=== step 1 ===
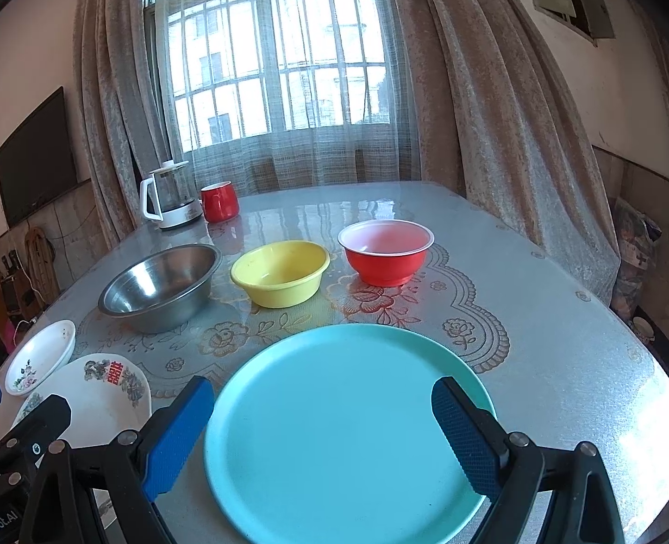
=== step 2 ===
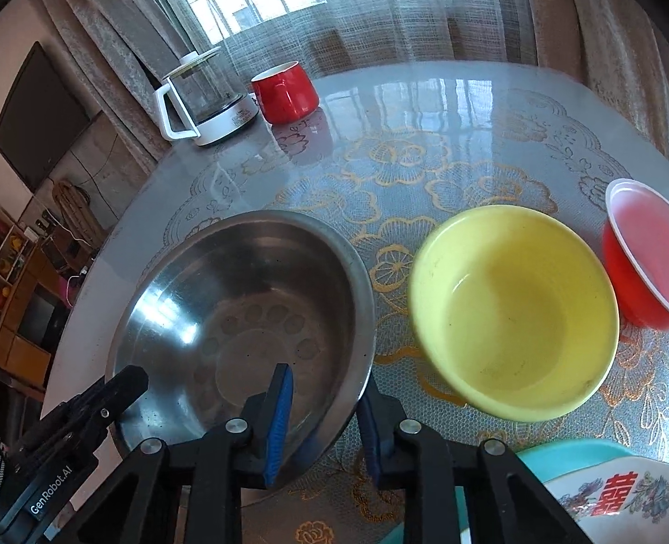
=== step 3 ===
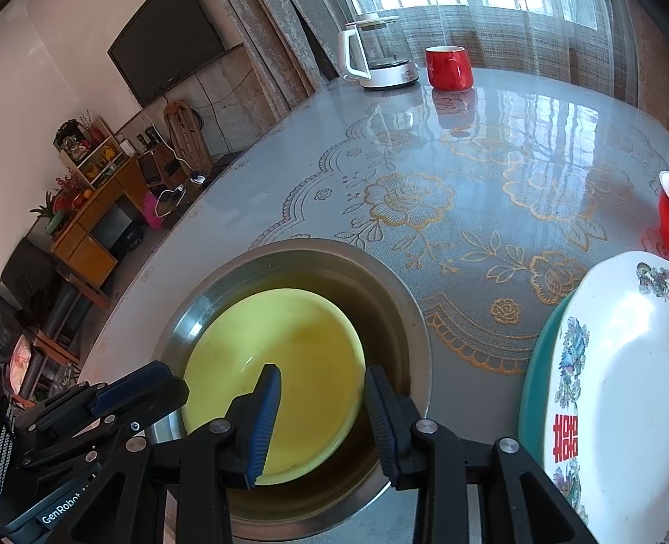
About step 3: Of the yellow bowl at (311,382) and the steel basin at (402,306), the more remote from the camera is the yellow bowl.
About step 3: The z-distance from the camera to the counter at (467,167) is 11 in.
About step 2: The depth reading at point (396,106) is 14 in.
